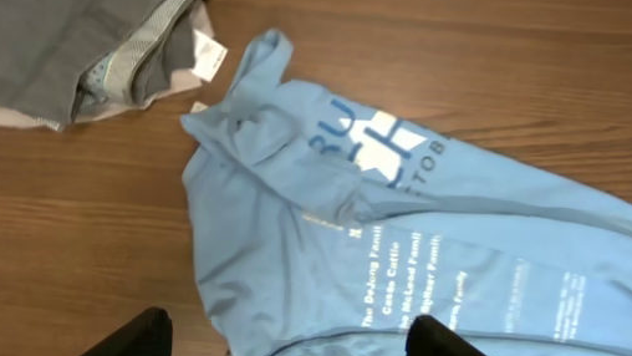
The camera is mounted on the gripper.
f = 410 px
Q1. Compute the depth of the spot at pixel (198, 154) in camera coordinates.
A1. 39.3 cm

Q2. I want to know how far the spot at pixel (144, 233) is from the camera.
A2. 39.6 cm

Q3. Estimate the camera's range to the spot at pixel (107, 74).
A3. 30.4 cm

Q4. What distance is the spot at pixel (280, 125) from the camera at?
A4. 38.1 cm

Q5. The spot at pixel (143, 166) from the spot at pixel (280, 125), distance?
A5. 14.5 cm

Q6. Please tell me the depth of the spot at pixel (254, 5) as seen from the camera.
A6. 40.5 cm

